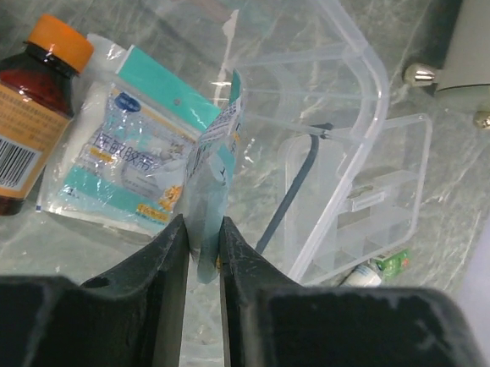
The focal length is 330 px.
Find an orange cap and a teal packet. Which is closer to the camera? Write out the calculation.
Orange cap: pixel (52, 34), depth ≈ 15.9 cm
Teal packet: pixel (212, 160), depth ≈ 12.8 cm
Compare the depths: 12.8 < 15.9
Closer to the camera: teal packet
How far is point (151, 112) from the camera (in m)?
0.202
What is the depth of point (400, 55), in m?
0.346
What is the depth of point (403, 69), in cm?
35.5
